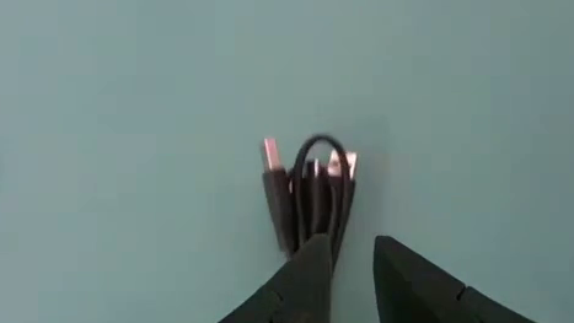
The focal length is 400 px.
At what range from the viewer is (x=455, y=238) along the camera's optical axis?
20.3 centimetres

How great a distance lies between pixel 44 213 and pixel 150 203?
5.4 centimetres

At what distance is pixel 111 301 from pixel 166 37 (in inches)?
6.05

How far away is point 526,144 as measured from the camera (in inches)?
8.75

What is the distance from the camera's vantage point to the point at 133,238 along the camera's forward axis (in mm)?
208

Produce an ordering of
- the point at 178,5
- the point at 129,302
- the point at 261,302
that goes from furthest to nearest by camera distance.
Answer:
1. the point at 178,5
2. the point at 129,302
3. the point at 261,302

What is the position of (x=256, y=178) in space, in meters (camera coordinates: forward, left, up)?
(0.218, 0.016, -0.010)

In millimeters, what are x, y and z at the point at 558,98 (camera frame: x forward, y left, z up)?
(233, -167, 39)

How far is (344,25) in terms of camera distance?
0.831 ft

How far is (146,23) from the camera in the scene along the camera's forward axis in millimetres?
254

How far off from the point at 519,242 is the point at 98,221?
0.728ft

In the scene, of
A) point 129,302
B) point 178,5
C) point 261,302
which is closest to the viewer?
point 261,302

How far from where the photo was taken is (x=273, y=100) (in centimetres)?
23.5

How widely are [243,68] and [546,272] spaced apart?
7.98 inches

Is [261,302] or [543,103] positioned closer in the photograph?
[261,302]

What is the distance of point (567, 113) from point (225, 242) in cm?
21.5

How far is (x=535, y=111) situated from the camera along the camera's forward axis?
0.754 ft

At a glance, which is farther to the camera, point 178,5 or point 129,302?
point 178,5

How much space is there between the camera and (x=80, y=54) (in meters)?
0.247

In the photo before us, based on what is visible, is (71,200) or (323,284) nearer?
(323,284)

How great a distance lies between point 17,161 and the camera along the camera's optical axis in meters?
0.223

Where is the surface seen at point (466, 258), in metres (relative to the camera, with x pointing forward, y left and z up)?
(0.200, -0.094, -0.051)

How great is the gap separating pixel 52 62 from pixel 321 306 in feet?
0.787
